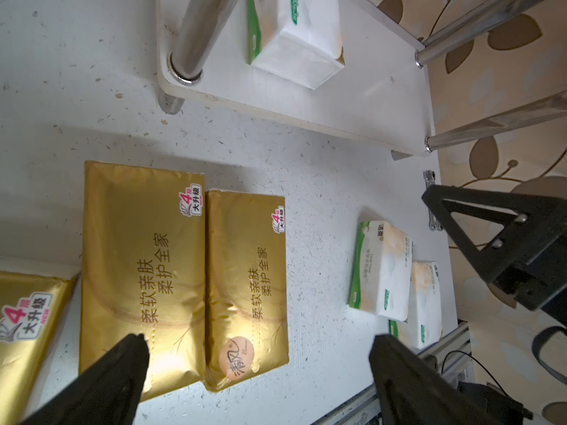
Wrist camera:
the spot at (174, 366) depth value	6.3 in
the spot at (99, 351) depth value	5.4 in
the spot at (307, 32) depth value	8.4 in
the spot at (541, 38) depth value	23.3 in
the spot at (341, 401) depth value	14.3 in
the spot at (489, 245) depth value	7.5 in
